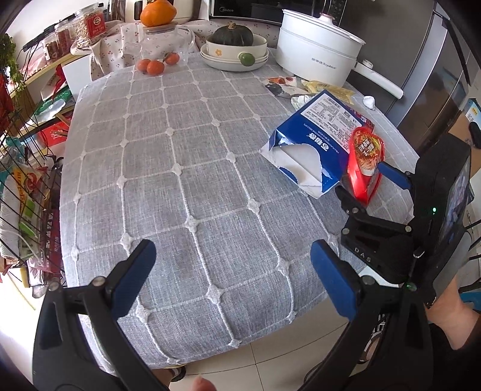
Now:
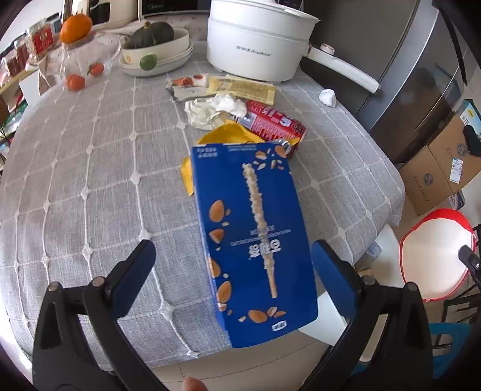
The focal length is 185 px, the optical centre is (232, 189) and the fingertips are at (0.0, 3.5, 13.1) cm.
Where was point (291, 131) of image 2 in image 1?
[367, 126]
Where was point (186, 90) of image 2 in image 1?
[287, 88]
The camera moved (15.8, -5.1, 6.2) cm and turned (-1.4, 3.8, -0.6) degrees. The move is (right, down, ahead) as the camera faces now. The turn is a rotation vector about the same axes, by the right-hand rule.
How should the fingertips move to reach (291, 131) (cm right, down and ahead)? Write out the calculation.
In image 1: (367, 126)
Lens distortion: too large to triangulate
Depth ≈ 20.2 cm
Right of the camera ≈ 6.9 cm
Down from the camera ≈ -6.8 cm
From the fingertips = (right, down, depth) − fingertips = (6.9, -6.8, 20.2) − (0.0, 3.5, 13.1) = (6.9, -10.3, 7.1) cm
Between the fingers? no
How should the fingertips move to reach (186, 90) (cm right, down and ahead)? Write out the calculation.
In image 1: (287, 88)
Lens distortion: too large to triangulate
Depth ≈ 24.2 cm
Right of the camera ≈ -7.0 cm
Down from the camera ≈ -14.8 cm
From the fingertips = (right, down, depth) − fingertips = (-7.0, -14.8, 24.2) − (0.0, 3.5, 13.1) = (-7.0, -18.3, 11.1) cm
Between the fingers? no
